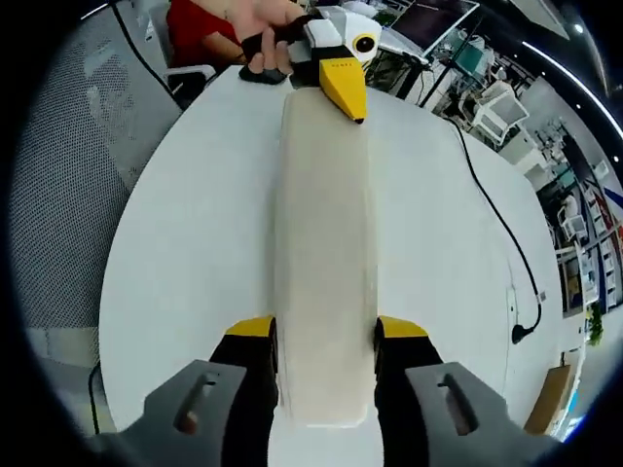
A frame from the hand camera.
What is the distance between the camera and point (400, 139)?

0.316 m

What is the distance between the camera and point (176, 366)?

0.117 m

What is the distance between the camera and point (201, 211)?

0.184 m

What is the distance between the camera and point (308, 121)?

0.112 m

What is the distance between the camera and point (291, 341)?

0.091 m

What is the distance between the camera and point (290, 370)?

0.087 m

